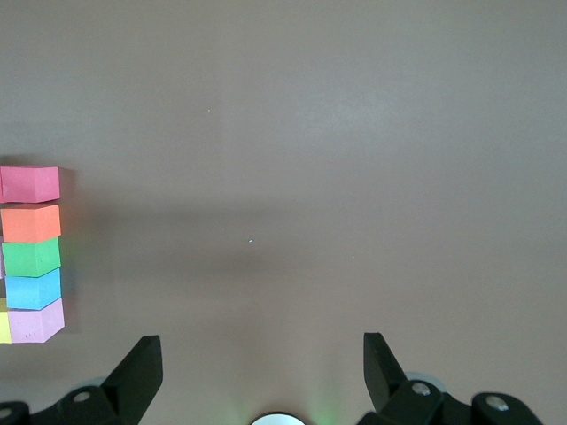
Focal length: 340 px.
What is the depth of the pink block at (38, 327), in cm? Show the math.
Real span ≈ 6.1 cm
Edges: (34, 310), (41, 341)
Span in pixels = √((41 - 34)² + (341 - 310)²) = 32 px
Depth = focal length · real span / span in pixels = 340 · 6.1 / 32 = 64.8 cm
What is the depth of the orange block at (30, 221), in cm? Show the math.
Real span ≈ 6.6 cm
Edges: (30, 204), (30, 242)
Span in pixels = 242 - 204 = 38 px
Depth = focal length · real span / span in pixels = 340 · 6.6 / 38 = 59.1 cm
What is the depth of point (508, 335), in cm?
67.4
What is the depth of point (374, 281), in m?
0.660
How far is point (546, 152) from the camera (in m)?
0.607
